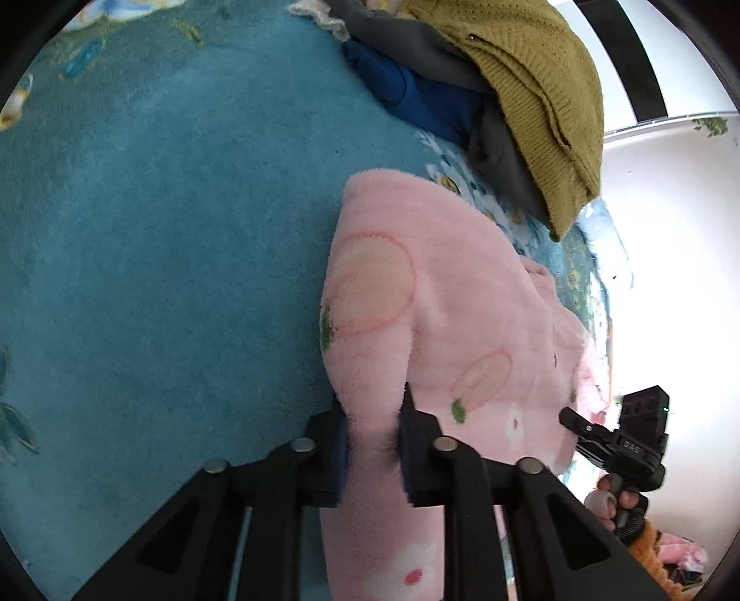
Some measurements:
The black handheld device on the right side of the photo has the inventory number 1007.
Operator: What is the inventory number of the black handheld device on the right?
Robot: Inventory number 1007
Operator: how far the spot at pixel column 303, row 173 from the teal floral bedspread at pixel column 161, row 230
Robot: About 8.3 cm
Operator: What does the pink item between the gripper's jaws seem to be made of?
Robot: It seems to be made of soft, plush fleece fabric.
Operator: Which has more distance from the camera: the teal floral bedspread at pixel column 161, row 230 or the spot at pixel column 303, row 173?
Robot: The spot at pixel column 303, row 173
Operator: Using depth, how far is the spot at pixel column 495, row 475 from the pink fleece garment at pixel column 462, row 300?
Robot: About 8.9 cm
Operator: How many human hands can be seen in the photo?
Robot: One human hand can be seen.
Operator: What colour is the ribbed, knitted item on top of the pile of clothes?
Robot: The knitted item is mustard or olive yellow.
